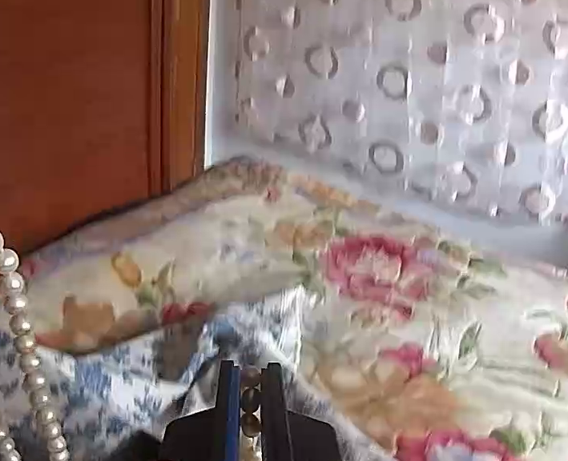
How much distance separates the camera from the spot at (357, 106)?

6.6 feet or so.

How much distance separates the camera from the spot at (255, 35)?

6.9 feet or so.

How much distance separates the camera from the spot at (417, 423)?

2.3 feet or so.

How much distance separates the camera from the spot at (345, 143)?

6.9 feet or so.

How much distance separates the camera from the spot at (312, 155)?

7.2 feet or so.

